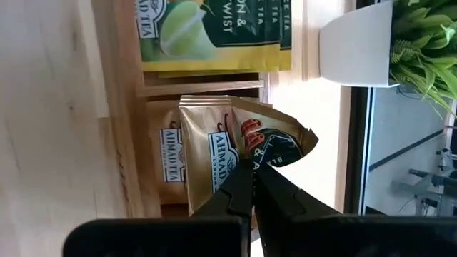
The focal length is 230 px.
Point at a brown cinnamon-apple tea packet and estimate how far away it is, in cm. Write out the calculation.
Pixel: (235, 129)
Edge pixels: (185, 155), (316, 142)
Span in the image = √((316 − 185)² + (155 − 142)²) = 132 px
Physical span ≈ 6.3 cm
Distance from the camera = focal length × physical span / span in the image = 230 × 6.3 / 132 = 11.0 cm
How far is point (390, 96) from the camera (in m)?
2.522
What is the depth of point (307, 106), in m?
0.238
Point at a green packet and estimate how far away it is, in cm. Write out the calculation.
Pixel: (207, 35)
Edge pixels: (139, 35), (279, 35)
Span in the image = 279 − 139 = 140 px
Physical span ≈ 6.6 cm
Distance from the camera = focal length × physical span / span in the image = 230 × 6.6 / 140 = 10.8 cm
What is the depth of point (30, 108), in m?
0.110
